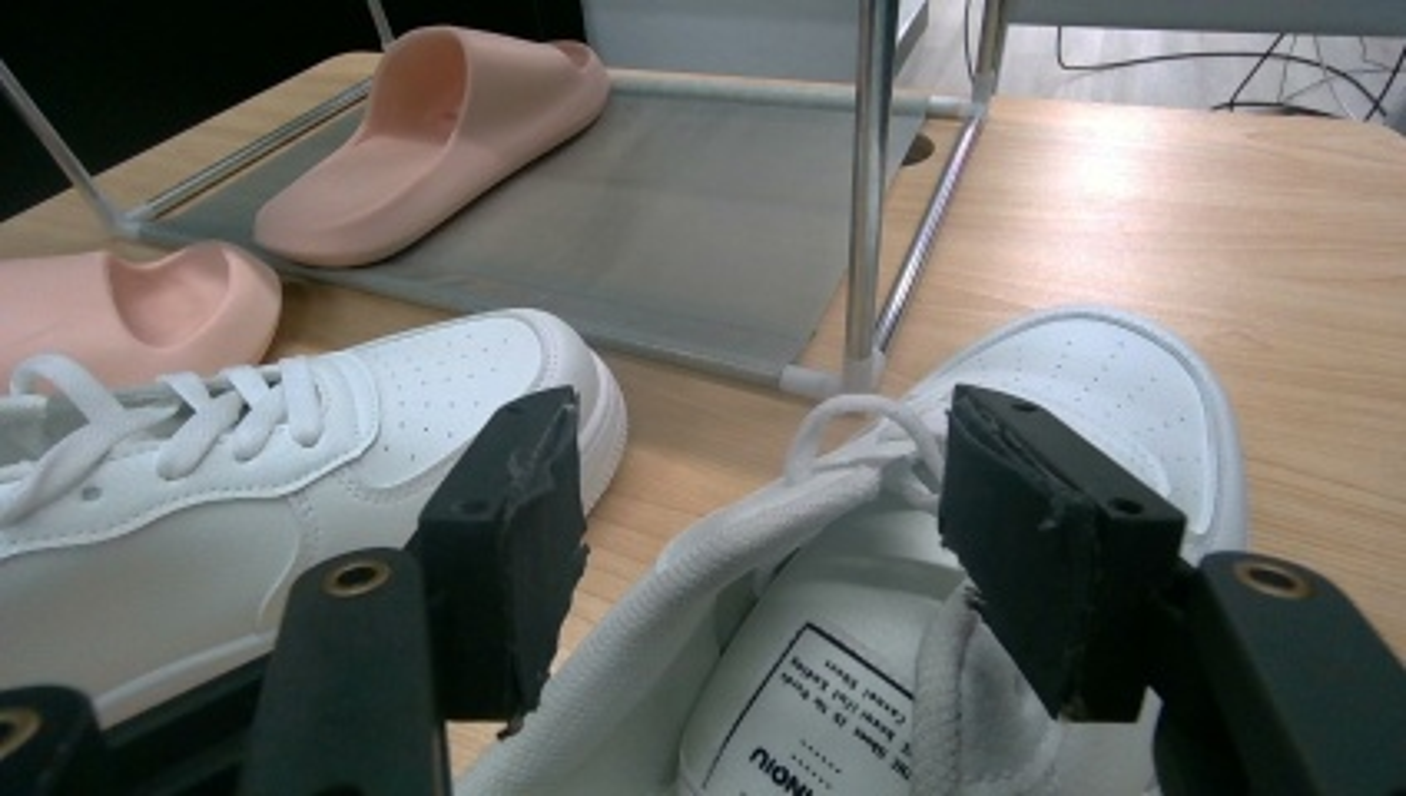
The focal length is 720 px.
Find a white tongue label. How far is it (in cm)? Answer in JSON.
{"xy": [824, 728], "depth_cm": 13.9}
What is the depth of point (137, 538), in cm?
17.4
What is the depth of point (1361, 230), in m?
0.32
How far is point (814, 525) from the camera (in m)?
0.12
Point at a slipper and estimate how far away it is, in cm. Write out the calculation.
Location: (482, 101)
Opposite edges: (256, 240), (552, 43)
Size in the image = √((552 - 256)² + (240 - 43)²) = 356 px
Real size ≈ 21.3 cm
Distance from the camera = focal length × real size / size in the image = 720 × 21.3 / 356 = 43.1 cm
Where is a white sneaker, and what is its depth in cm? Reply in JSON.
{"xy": [187, 485], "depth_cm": 18.1}
